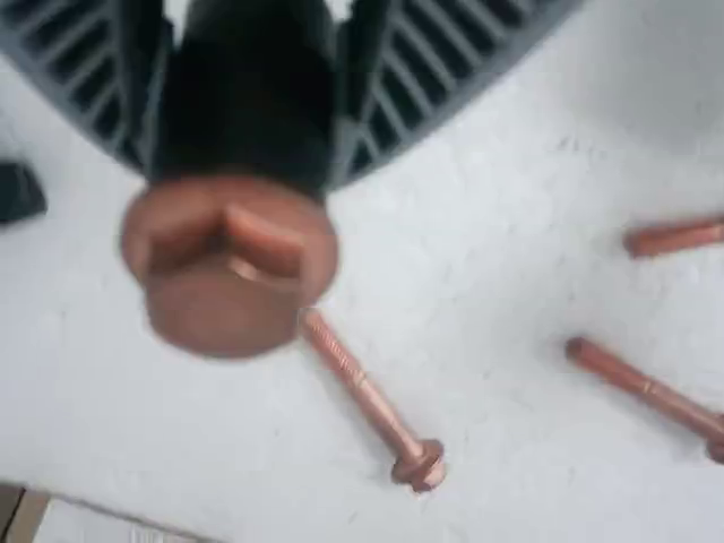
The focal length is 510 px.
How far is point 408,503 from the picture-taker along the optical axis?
10.52 inches

